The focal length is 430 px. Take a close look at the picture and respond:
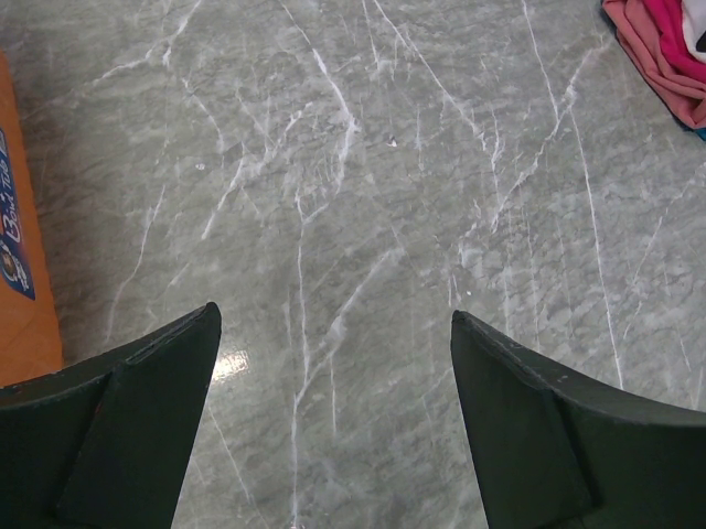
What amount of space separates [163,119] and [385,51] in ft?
0.77

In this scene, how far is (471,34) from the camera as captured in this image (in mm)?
481

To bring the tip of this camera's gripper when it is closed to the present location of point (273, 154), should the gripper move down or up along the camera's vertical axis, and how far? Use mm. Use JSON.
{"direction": "up", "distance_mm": 118}

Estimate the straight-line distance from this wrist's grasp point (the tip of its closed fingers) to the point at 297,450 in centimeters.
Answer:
20.4

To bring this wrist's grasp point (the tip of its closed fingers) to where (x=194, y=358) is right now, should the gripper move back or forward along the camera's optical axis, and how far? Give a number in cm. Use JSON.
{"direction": "back", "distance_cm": 2.3}

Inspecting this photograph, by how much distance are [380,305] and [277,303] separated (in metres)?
0.08

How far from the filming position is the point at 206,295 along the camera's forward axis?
0.34 m

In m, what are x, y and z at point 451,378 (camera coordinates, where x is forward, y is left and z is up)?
(0.352, -0.082, -0.091)

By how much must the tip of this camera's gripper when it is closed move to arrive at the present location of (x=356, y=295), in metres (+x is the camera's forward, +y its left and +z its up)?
(0.210, -0.010, -0.006)

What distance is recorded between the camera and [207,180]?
1.201 ft

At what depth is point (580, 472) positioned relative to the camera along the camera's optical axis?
0.214 ft

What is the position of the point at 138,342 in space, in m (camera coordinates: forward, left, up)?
(0.110, 0.054, -0.019)

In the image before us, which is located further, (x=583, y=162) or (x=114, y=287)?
(x=583, y=162)

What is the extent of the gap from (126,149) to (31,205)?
9.0 centimetres

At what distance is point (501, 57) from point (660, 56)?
19.2 cm

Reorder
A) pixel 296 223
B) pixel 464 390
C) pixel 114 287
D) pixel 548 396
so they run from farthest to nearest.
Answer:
1. pixel 296 223
2. pixel 114 287
3. pixel 464 390
4. pixel 548 396

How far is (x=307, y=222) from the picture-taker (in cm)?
37.1

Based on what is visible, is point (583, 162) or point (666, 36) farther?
point (666, 36)

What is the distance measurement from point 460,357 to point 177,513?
253 mm

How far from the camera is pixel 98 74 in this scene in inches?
14.87

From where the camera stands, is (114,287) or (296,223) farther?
(296,223)

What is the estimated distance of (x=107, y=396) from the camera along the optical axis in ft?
0.27

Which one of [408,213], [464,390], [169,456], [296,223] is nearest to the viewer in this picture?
[169,456]

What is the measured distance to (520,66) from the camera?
0.48 m

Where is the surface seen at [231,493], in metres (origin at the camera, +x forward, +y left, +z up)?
(0.296, 0.083, -0.156)

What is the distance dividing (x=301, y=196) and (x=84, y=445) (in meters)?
0.32

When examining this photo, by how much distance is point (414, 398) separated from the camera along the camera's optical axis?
0.34 meters
